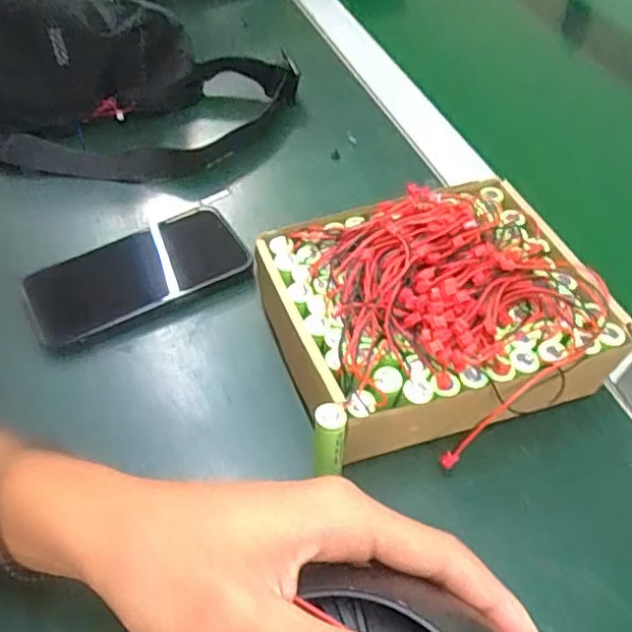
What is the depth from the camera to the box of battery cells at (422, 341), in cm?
34.0
